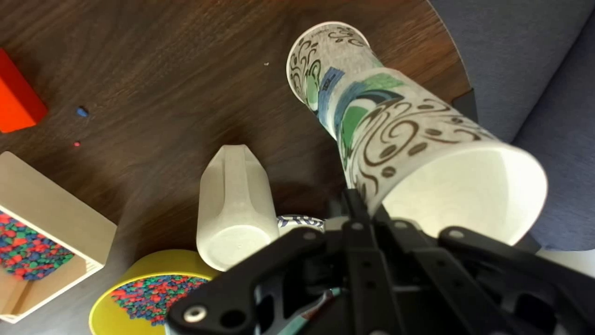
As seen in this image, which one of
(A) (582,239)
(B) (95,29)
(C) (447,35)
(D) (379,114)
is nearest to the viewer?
(D) (379,114)

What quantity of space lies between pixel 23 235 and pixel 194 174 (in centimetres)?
18.9

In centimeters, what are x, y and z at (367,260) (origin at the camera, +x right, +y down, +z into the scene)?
(2.0, 2.6, 9.9)

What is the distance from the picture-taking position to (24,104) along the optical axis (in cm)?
28.2

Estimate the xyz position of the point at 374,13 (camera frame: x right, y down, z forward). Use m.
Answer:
(0.072, -0.151, 0.329)

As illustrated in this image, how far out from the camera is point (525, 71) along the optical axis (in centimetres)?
124.0

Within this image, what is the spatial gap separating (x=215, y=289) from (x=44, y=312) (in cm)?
50.2

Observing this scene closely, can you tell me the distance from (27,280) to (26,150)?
0.17 metres

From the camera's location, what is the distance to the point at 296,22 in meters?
0.32

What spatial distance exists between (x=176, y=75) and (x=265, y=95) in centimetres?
8.7

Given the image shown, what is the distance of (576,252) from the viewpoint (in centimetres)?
136.1

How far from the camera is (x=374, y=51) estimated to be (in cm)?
35.1

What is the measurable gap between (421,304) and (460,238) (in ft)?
0.12

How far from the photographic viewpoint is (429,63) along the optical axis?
14.65 inches

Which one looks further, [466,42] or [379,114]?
[466,42]

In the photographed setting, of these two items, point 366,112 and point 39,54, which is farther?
point 39,54

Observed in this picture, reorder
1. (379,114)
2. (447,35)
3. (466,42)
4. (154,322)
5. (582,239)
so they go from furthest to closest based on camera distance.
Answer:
1. (582,239)
2. (466,42)
3. (154,322)
4. (447,35)
5. (379,114)

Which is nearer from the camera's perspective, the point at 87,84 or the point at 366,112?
the point at 366,112

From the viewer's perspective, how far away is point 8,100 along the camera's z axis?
273 mm

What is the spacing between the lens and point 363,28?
0.34 meters

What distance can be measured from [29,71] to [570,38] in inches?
60.51

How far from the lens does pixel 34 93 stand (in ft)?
0.98

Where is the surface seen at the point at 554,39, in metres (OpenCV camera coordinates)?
(0.881, -0.453, 1.182)
